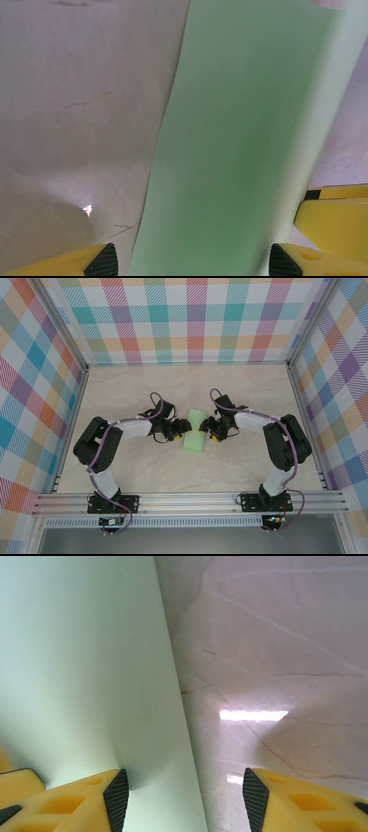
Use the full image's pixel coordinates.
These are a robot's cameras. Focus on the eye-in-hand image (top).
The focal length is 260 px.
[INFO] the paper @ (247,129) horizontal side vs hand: Right.
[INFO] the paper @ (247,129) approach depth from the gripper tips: 6.1 centimetres.
